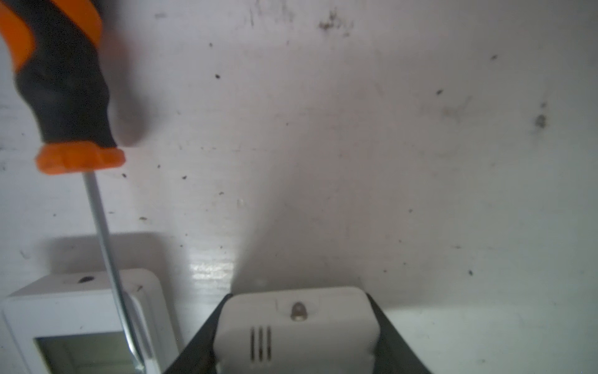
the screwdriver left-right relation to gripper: left
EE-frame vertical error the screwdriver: 0.096 m up
